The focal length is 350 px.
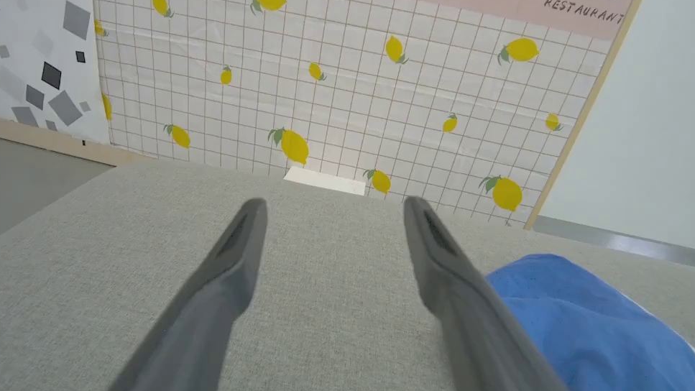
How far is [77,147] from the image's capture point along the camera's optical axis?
1.034 metres

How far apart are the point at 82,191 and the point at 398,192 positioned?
75.3cm

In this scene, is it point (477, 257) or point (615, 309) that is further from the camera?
point (477, 257)

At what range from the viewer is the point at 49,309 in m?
0.233

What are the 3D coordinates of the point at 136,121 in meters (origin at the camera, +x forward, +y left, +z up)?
(0.967, 0.610, 0.217)

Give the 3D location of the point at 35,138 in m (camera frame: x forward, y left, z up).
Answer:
(1.037, 1.006, 0.184)

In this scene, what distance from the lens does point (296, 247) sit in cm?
33.3

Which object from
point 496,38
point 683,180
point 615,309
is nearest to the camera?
point 615,309

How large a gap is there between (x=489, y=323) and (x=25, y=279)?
0.335 meters

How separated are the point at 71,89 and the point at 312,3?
0.746 m

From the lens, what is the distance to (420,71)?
0.835m

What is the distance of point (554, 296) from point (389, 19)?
700 mm

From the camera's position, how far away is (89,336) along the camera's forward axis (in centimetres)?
22.1

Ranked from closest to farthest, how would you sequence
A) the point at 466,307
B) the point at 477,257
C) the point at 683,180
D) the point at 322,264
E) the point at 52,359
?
the point at 466,307 < the point at 52,359 < the point at 322,264 < the point at 477,257 < the point at 683,180

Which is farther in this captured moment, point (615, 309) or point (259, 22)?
point (259, 22)

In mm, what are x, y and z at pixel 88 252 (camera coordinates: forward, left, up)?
(287, 224, -50)

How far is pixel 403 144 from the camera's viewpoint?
3.031ft

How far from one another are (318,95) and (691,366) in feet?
2.652

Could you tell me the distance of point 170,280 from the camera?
0.897ft

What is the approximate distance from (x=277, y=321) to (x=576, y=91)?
0.874 meters

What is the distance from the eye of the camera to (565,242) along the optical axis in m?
0.462

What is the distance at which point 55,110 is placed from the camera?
0.977 m

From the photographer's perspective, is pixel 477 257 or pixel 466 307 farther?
pixel 477 257
